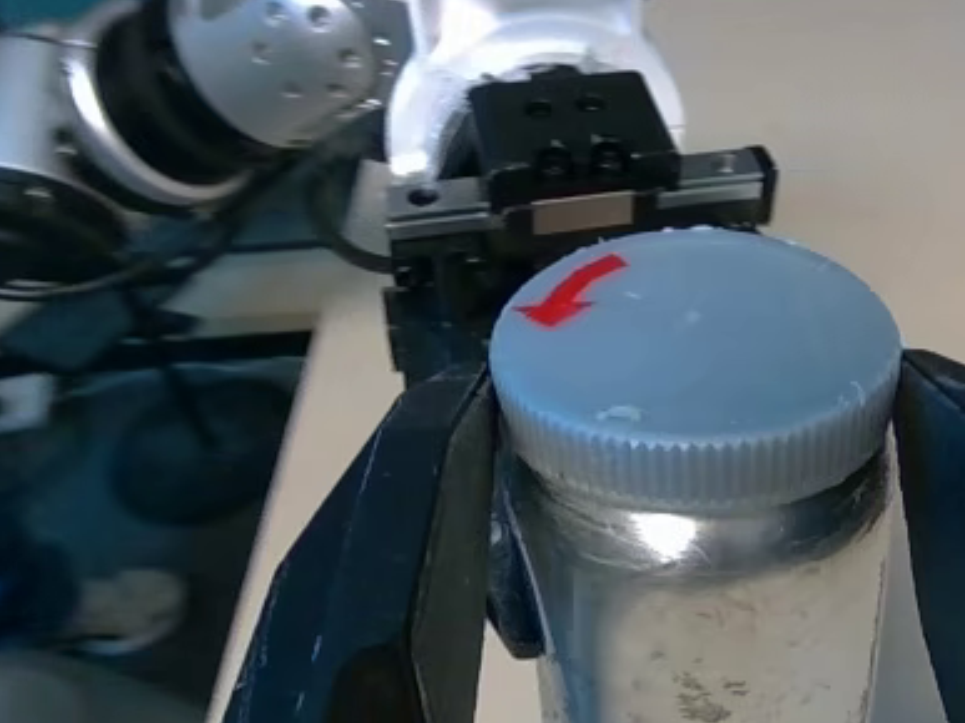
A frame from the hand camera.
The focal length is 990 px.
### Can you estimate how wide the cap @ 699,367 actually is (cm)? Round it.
5 cm

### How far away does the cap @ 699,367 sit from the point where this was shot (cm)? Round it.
12 cm

